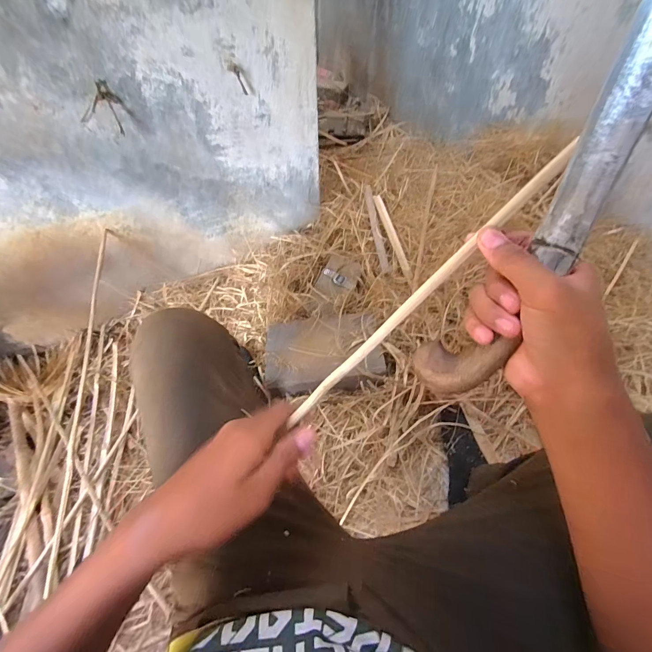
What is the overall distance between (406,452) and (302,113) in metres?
0.822

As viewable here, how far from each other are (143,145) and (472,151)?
942 mm

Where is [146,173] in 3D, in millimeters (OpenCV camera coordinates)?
(-392, -332, 727)

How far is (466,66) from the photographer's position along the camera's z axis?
1.113 m

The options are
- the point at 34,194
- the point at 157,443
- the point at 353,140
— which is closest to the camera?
the point at 157,443

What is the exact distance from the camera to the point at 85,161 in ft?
2.149

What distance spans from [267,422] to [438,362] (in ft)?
0.508

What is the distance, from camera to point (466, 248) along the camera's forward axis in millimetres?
256

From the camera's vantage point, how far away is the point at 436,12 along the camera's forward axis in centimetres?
114.7

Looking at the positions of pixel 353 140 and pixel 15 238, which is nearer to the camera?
pixel 15 238

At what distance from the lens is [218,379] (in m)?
0.408

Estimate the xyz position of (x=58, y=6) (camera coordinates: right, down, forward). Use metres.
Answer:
(-0.394, -0.470, 0.491)

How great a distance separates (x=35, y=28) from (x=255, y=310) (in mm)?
623

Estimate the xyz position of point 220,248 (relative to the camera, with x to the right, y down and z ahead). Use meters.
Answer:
(-0.307, -0.226, 0.968)

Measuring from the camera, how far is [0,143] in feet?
1.899

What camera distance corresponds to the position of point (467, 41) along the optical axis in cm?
107.8

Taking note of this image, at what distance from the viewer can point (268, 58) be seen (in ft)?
2.183

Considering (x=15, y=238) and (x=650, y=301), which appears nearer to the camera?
(x=15, y=238)

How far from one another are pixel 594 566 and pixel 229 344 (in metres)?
0.414

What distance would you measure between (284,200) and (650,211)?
0.932 m

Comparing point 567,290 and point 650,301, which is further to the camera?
point 650,301

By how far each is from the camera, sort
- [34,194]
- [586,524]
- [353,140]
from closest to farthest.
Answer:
[586,524]
[34,194]
[353,140]

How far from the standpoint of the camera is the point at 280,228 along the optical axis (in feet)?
3.311
